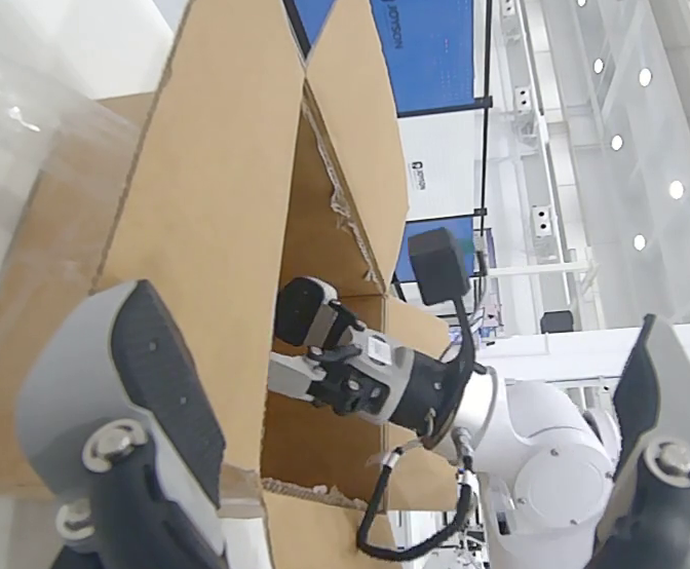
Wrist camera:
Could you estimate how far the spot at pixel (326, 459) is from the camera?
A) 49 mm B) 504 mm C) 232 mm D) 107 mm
B) 504 mm

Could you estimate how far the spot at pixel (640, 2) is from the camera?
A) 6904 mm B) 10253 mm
A) 6904 mm

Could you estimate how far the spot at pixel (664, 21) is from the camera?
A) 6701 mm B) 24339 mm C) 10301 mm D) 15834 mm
A) 6701 mm

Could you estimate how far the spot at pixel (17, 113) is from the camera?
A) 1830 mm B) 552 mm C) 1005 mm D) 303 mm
D) 303 mm

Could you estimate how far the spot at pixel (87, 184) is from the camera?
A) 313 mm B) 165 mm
A) 313 mm

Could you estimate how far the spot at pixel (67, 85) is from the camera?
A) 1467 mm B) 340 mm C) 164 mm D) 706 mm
B) 340 mm

